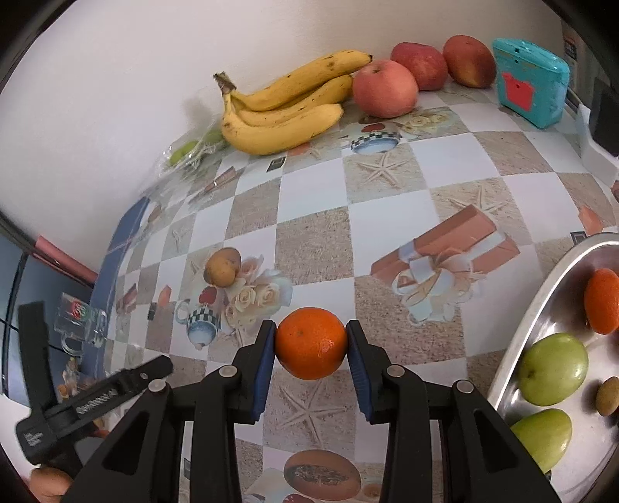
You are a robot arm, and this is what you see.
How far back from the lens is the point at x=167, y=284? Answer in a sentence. The depth of the point at x=167, y=284 is 260 millimeters.
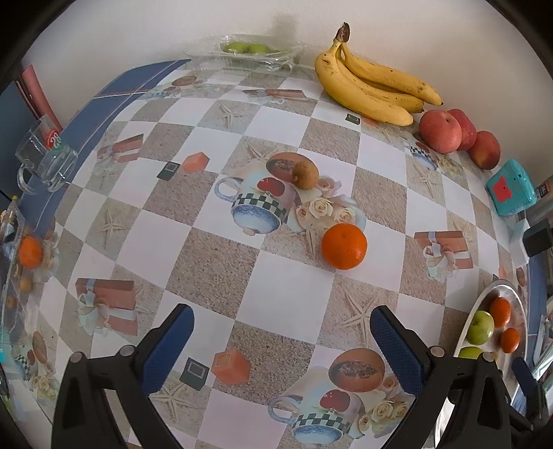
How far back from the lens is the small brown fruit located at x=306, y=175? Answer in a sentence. The depth of the small brown fruit located at x=306, y=175 is 181 millimeters.
